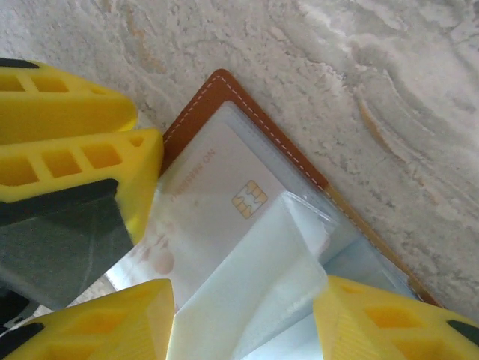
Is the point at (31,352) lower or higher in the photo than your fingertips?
Lower

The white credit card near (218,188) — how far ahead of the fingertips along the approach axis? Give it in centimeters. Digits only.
2

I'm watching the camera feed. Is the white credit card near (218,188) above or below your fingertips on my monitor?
Above

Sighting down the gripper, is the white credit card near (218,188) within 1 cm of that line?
No

